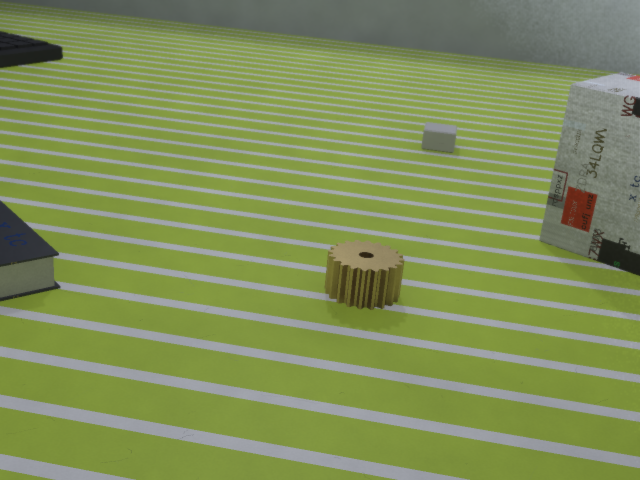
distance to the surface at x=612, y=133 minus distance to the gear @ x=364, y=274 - 6.0 cm
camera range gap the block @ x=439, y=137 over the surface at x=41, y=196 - 15.1 cm
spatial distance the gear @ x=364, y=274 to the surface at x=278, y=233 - 9.2 cm
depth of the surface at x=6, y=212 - 39.0 cm
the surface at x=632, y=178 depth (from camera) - 41.7 cm
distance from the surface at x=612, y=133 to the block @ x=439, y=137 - 20.3 cm
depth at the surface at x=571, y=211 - 44.3 cm
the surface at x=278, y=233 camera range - 43.9 cm
